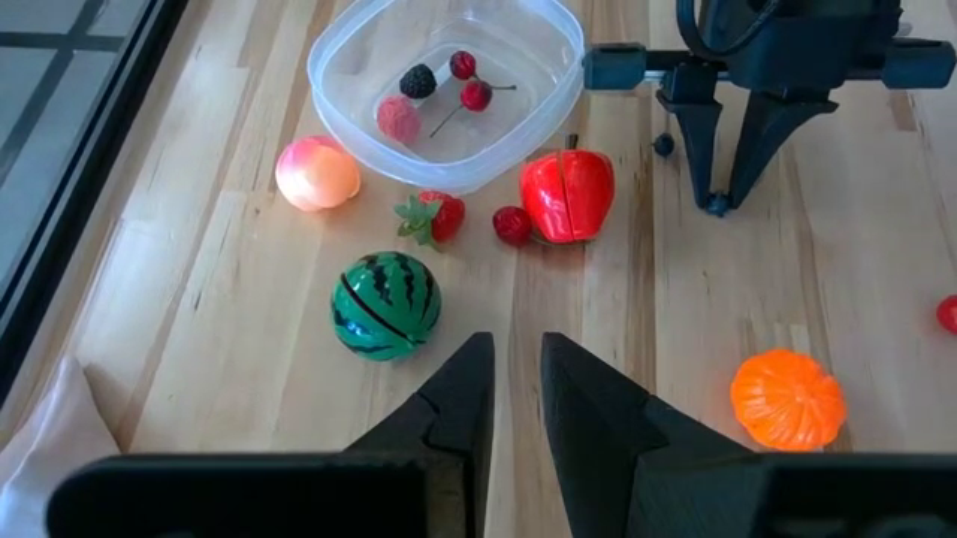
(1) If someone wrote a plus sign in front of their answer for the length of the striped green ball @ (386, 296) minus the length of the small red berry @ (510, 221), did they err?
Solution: no
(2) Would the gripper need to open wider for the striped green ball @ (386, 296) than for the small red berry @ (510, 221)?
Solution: yes
